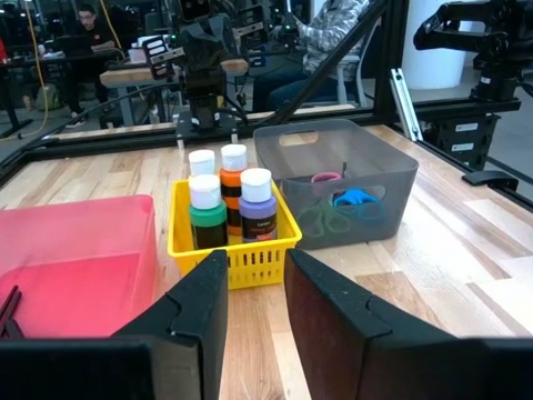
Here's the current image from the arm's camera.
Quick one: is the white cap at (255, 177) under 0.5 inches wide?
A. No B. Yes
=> A. No
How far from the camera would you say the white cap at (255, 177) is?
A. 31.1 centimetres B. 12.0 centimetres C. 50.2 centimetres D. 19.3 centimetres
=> A. 31.1 centimetres
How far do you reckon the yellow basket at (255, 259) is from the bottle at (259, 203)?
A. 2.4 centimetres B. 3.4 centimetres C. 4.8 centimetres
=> C. 4.8 centimetres
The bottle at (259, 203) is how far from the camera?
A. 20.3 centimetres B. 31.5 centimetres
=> B. 31.5 centimetres
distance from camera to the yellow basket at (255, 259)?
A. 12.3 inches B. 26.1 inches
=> A. 12.3 inches
